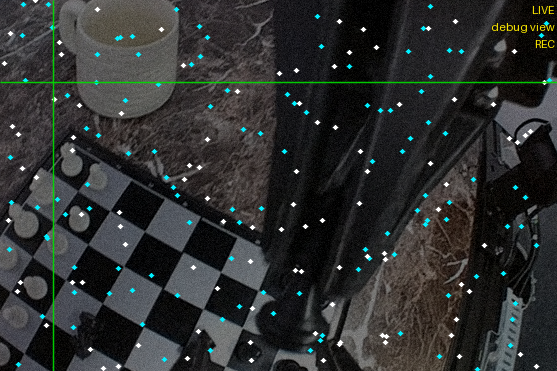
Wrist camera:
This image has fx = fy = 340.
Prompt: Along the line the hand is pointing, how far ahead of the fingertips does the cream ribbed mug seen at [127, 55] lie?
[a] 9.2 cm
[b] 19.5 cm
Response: [b] 19.5 cm

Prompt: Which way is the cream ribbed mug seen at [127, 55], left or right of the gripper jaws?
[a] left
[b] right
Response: [a] left

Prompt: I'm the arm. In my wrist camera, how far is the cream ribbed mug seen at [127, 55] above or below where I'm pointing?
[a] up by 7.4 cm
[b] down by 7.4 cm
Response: [a] up by 7.4 cm

